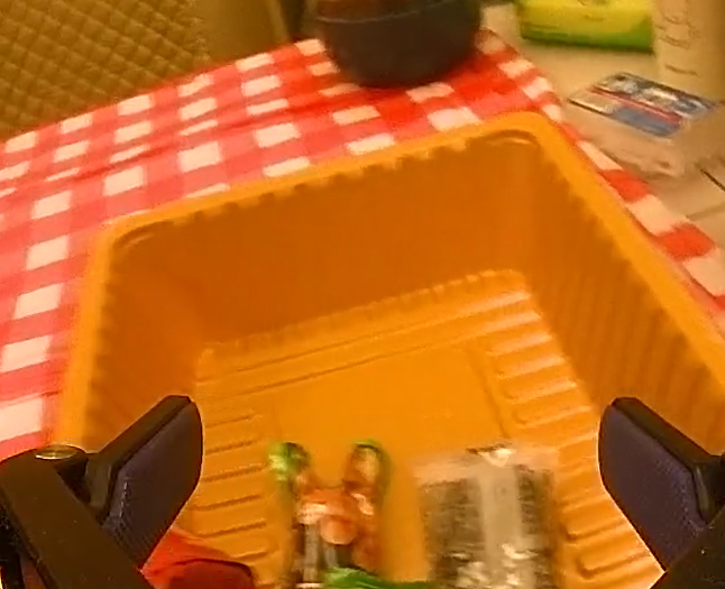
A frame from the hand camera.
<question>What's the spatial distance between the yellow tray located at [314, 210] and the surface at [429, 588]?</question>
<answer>18.8 cm.</answer>
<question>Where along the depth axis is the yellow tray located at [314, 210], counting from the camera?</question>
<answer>37.7 cm.</answer>
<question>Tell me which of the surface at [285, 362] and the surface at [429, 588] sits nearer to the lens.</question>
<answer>The surface at [429, 588].</answer>
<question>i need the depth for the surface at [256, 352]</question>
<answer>38.6 cm.</answer>
